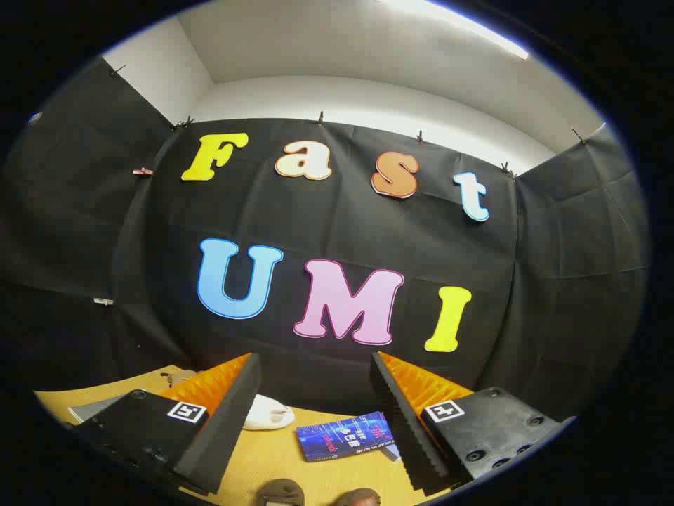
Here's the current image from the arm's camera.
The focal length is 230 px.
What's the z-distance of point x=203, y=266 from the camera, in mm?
784 mm.
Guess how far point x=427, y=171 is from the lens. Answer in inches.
34.5 in.
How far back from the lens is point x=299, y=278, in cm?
77.8 cm.
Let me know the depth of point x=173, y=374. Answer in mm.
519 mm.
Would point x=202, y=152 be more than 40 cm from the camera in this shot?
Yes.
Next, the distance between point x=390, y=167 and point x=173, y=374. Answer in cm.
120.7 cm.
